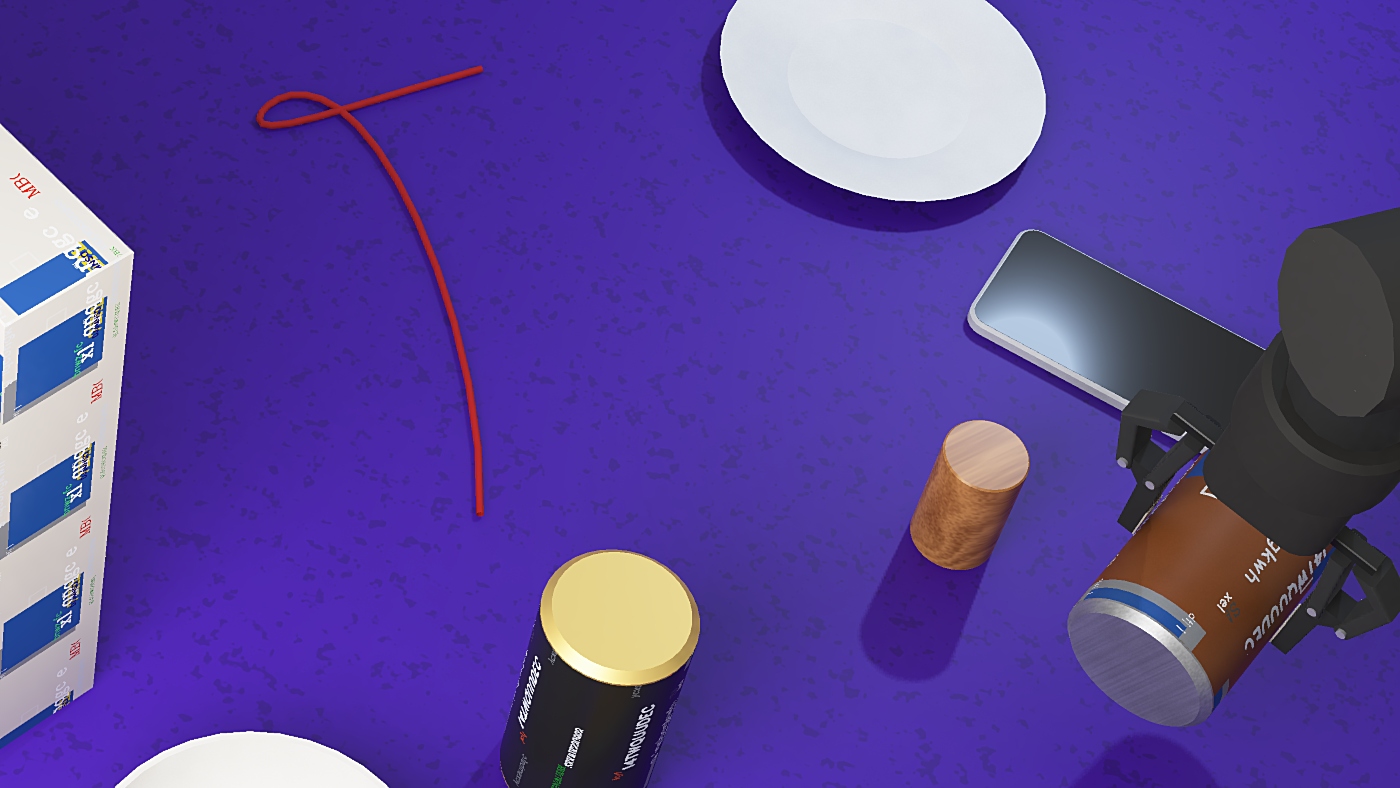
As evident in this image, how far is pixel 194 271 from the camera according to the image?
1.573 metres

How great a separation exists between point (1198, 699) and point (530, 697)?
283 millimetres

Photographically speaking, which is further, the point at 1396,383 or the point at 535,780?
the point at 535,780

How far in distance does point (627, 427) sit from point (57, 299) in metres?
0.434

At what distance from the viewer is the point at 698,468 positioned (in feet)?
5.117

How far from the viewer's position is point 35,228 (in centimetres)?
119.5

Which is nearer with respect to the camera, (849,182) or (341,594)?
(341,594)

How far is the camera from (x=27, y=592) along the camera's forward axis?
131.8 cm

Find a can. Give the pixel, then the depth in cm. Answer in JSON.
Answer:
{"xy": [600, 674], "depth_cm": 133.5}

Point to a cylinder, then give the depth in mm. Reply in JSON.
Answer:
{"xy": [969, 494], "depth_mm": 1507}

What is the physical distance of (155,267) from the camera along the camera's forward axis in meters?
1.570

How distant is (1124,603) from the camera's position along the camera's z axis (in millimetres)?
1407

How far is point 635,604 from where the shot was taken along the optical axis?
135.6cm

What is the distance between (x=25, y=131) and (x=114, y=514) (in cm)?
22.8

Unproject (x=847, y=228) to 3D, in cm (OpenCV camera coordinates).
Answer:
(7.4, -8.3, 167.0)

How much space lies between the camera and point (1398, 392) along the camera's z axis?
3.939ft

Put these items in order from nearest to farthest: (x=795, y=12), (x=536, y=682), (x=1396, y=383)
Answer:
(x=1396, y=383) → (x=536, y=682) → (x=795, y=12)

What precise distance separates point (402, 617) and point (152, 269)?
0.728 feet

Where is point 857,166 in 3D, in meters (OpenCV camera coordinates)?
(0.080, -0.115, 1.683)
